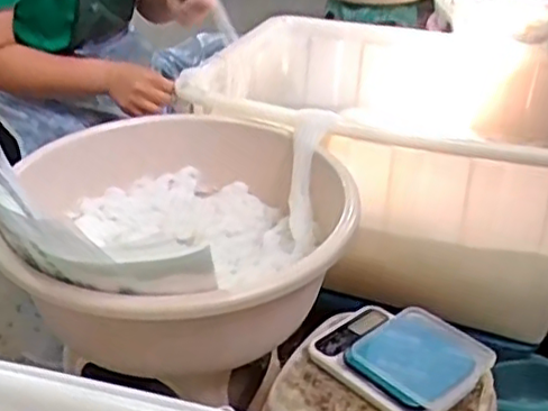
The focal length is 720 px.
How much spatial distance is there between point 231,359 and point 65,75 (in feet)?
1.83

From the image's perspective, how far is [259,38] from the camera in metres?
1.56

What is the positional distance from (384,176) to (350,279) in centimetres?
24.1

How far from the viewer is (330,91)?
1.69 m

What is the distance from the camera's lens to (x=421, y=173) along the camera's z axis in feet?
3.39

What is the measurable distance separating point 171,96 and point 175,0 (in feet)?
0.61

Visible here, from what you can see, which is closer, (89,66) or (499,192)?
(499,192)

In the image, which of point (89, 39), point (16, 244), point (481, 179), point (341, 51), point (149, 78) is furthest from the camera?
point (341, 51)

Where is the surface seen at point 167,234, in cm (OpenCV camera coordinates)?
(-15.4, 4.1, 104.2)

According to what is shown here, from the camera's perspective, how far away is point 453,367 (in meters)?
0.85

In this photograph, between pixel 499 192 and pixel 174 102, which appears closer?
pixel 499 192

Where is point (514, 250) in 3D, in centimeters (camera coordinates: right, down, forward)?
(35.4, 6.7, 107.8)

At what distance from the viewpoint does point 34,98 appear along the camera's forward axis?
3.973ft

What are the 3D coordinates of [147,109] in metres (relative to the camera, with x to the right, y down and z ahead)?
(-0.207, -0.157, 1.177)

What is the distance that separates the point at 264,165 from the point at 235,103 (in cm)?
10.4

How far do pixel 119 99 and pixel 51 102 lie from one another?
0.587ft

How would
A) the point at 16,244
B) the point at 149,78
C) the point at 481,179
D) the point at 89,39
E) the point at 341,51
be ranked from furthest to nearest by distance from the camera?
1. the point at 341,51
2. the point at 89,39
3. the point at 149,78
4. the point at 481,179
5. the point at 16,244

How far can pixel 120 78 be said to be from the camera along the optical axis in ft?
3.76

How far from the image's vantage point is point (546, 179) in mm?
989

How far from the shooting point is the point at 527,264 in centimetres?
110.1

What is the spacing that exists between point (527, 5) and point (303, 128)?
0.86 meters

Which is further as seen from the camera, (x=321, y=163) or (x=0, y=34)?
(x=0, y=34)

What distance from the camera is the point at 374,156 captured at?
40.58 inches
